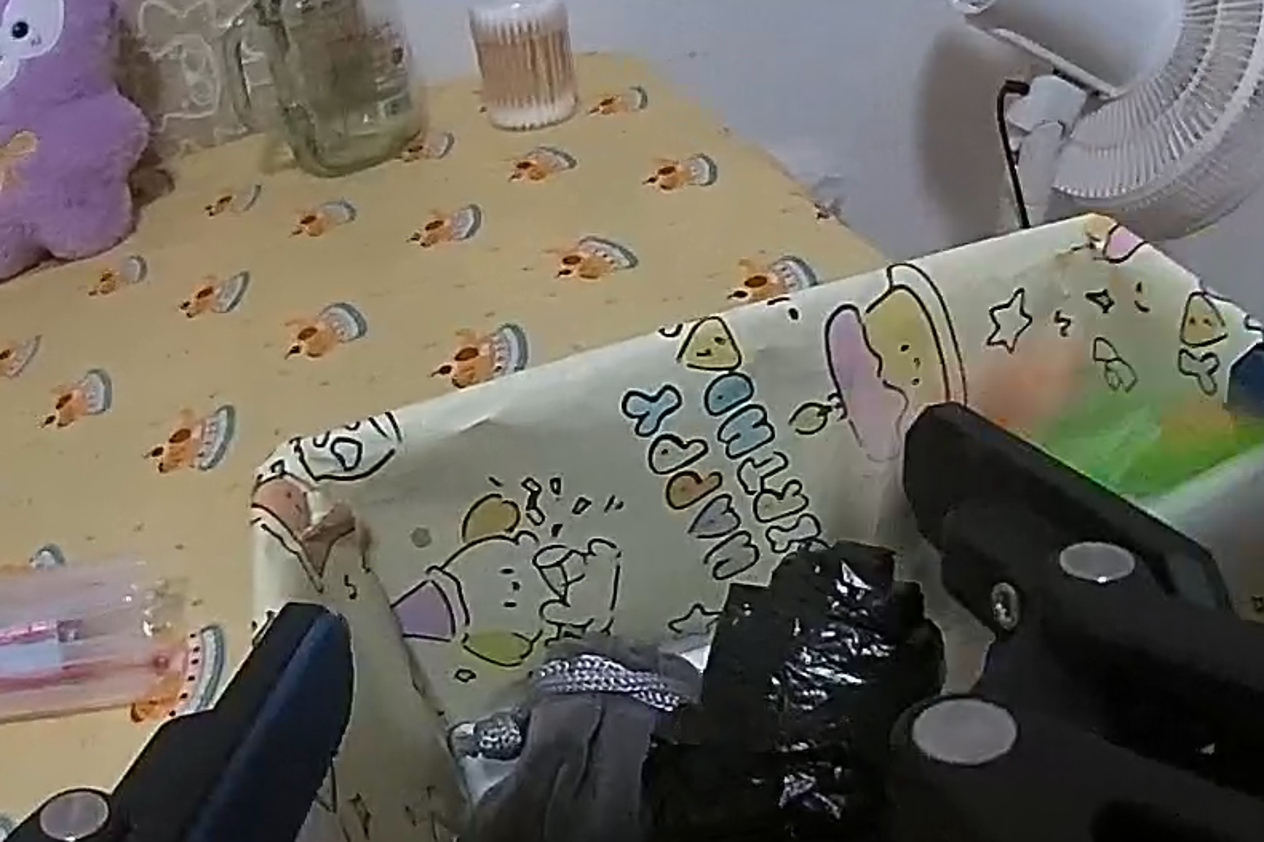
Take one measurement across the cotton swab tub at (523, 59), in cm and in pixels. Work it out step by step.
True size ≈ 5.7 cm
Opposite edges: (478, 72), (574, 56)
Size in the image = √((574 - 478)² + (72 - 56)²) = 97 px
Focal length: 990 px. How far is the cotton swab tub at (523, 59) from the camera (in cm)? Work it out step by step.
Distance from the camera = focal length × true size / size in the image = 990 × 5.7 / 97 = 58.2 cm
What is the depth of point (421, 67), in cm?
64.8
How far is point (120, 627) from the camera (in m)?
0.246
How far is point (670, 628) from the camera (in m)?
0.221
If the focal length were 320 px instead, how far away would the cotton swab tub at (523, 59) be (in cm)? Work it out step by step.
Distance from the camera = focal length × true size / size in the image = 320 × 5.7 / 97 = 18.8 cm
